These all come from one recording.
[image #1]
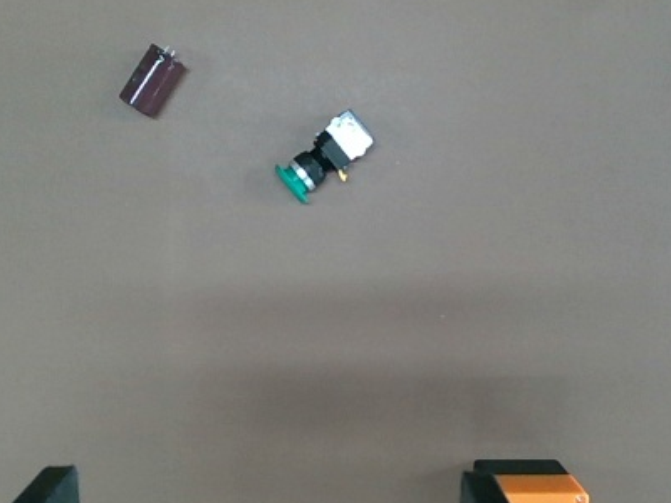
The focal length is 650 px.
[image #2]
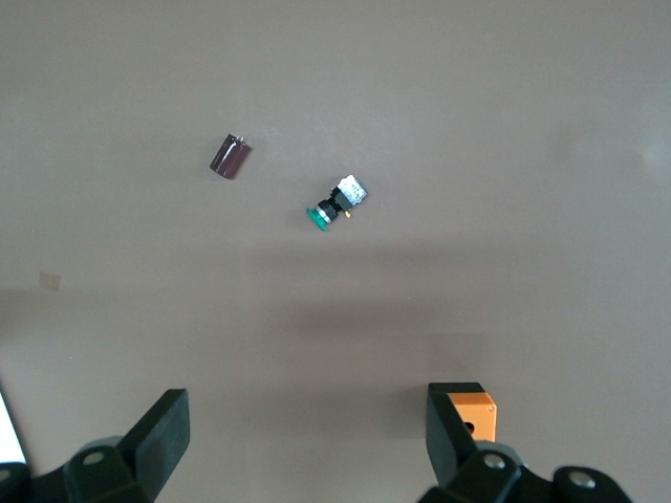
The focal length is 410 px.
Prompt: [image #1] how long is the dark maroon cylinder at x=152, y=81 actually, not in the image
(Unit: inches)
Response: 2 inches.

